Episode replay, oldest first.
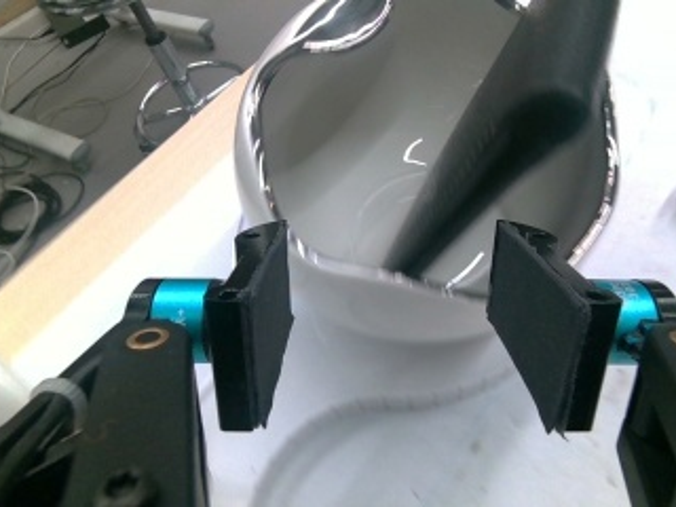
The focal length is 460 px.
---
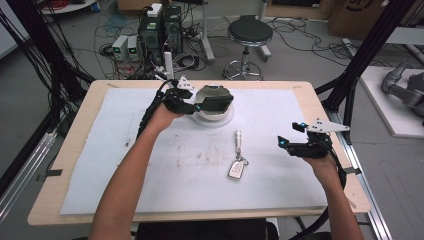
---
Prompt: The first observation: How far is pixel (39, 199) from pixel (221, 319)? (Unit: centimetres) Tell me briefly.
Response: Somewhere around 143.3 cm.

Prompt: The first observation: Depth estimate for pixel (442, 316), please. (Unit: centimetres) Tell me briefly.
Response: Somewhere near 13.8 cm.

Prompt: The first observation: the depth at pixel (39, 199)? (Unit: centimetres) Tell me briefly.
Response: That's 126.2 cm.

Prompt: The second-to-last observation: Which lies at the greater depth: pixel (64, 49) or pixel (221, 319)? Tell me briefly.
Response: Pixel (64, 49) is deeper.

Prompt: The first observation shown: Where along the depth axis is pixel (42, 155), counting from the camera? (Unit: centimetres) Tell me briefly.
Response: Depth: 136.9 cm.

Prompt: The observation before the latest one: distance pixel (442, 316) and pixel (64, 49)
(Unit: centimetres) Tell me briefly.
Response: Roughly 200.1 cm.

